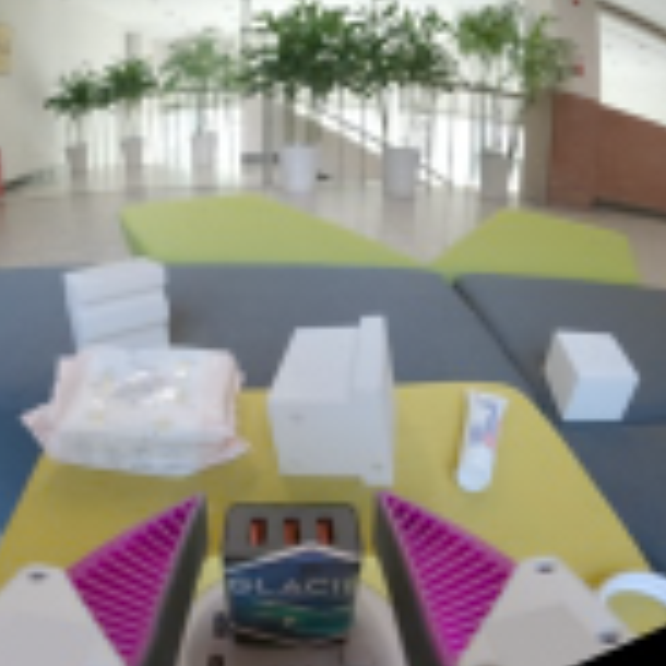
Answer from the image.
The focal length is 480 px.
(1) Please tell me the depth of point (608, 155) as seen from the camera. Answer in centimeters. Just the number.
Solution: 409.4
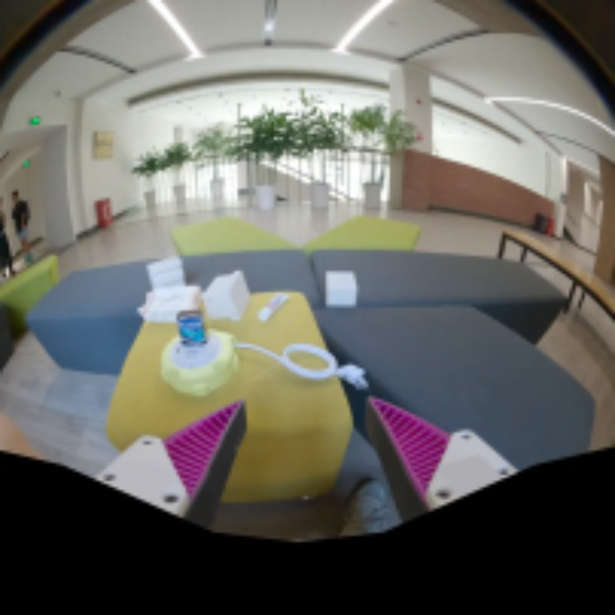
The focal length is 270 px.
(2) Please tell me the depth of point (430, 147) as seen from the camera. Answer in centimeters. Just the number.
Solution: 385.6
